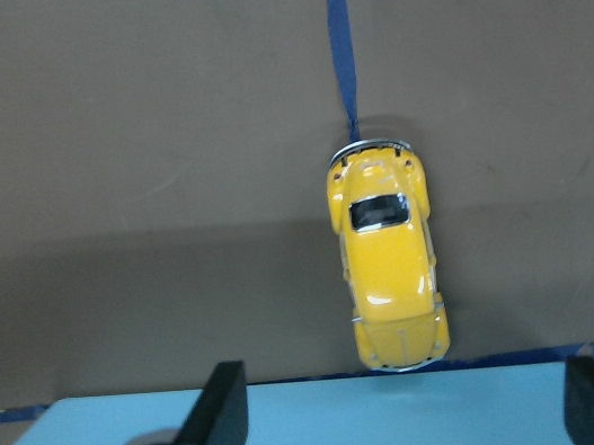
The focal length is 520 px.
gripper-frame offset to the yellow beetle car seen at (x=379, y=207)	0.5 centimetres left, 3.7 centimetres up, 8.3 centimetres forward
